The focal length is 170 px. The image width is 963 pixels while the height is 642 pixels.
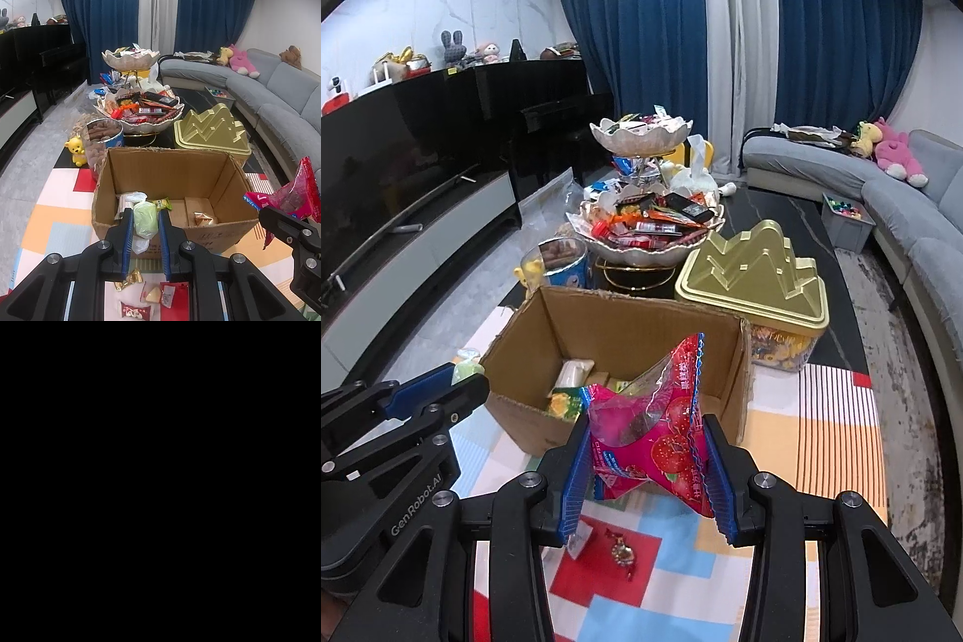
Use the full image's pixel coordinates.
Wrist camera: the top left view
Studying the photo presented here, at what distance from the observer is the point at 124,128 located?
0.431 metres

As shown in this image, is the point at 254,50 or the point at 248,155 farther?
the point at 254,50

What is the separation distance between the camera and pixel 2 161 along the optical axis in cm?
90.6

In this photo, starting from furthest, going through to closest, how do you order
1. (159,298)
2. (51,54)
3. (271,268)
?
(51,54)
(271,268)
(159,298)

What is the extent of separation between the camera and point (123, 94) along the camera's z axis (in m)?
0.579

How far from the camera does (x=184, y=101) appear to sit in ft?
2.739

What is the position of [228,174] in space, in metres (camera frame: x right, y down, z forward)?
(0.133, 0.025, 0.308)

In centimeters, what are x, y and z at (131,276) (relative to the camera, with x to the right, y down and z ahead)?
(-4.9, 20.8, 24.3)

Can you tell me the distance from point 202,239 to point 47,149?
1.318m

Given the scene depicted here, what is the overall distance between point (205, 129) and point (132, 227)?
0.325 m

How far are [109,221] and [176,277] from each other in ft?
0.763

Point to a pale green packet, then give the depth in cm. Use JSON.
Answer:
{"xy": [145, 220], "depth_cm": 11.3}

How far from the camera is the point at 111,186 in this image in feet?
0.992

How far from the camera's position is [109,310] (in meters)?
0.194

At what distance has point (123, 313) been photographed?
183 mm

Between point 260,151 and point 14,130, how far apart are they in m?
2.088

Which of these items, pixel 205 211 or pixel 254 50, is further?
pixel 254 50

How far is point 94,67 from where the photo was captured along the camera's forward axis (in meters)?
2.093
